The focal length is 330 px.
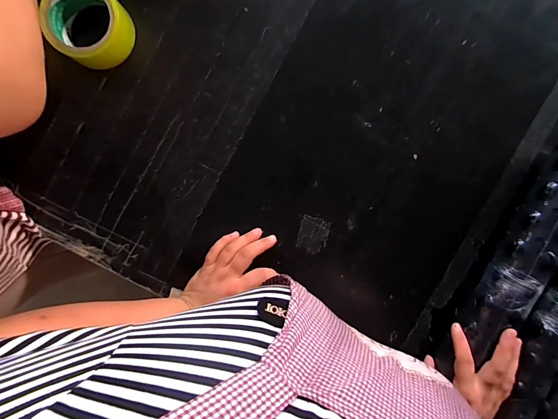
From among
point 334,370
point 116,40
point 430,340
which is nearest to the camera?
point 334,370

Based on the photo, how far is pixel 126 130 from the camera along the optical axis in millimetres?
479

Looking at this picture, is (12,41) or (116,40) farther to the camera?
(116,40)

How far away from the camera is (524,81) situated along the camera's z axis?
0.461m

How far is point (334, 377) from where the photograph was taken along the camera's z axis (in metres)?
0.265

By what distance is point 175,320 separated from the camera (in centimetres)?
29.0

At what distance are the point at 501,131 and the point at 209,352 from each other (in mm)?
476

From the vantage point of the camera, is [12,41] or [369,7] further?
[369,7]

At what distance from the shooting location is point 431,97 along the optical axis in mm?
457

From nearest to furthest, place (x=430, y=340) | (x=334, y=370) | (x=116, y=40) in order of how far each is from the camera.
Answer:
1. (x=334, y=370)
2. (x=116, y=40)
3. (x=430, y=340)

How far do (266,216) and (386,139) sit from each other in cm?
20.4

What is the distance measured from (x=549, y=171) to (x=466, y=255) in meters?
0.155

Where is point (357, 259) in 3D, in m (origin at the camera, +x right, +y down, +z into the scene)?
(0.117, 0.073, 0.483)

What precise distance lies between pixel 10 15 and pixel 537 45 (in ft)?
2.046

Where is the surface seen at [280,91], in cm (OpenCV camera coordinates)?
(0.3, -16.6, 46.8)

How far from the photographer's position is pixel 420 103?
1.500 feet

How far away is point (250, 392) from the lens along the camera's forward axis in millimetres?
216

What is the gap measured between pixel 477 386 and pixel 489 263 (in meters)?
0.162

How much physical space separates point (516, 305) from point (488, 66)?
0.329 m

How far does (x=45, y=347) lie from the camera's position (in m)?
0.261

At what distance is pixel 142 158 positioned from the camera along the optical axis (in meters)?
0.482

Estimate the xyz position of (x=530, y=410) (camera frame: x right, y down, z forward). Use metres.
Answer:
(0.335, 0.267, 0.423)
